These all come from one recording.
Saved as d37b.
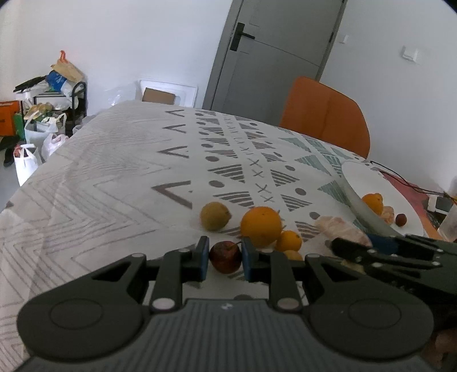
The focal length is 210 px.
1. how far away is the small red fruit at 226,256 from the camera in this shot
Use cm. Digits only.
13.1
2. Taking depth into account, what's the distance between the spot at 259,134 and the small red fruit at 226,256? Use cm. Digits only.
34.3
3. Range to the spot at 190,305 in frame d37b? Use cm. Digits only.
5.8
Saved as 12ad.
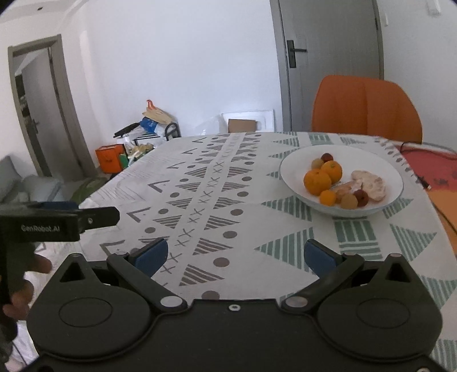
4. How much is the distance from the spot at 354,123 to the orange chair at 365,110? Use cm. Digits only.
8.5
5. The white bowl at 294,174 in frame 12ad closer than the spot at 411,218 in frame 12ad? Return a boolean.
false
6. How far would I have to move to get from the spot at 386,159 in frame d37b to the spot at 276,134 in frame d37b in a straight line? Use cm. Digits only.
88.6
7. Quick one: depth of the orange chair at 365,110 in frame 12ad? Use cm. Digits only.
69.3
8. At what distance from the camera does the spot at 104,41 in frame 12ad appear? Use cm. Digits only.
161.7
